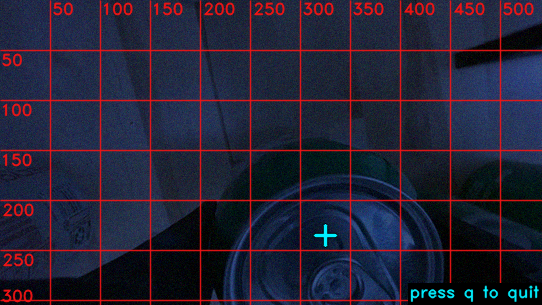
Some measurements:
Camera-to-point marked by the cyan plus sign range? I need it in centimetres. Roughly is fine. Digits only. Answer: 7
